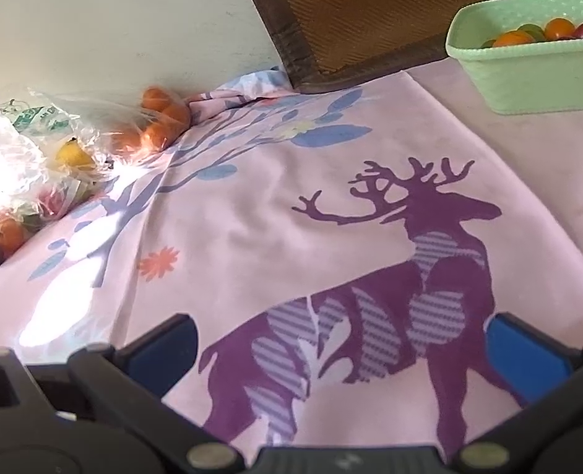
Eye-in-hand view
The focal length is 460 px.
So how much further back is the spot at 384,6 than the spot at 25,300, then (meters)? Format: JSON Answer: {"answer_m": 0.146}
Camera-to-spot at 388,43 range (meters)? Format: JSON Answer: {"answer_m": 0.486}
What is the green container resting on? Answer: The green container is on the pink patterned cloth.
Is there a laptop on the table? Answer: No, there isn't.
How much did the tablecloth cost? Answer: The photo can't tell that.
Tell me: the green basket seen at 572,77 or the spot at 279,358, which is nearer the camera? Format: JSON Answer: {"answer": "spot at 279,358"}
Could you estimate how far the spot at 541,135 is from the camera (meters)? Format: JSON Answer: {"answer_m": 0.244}
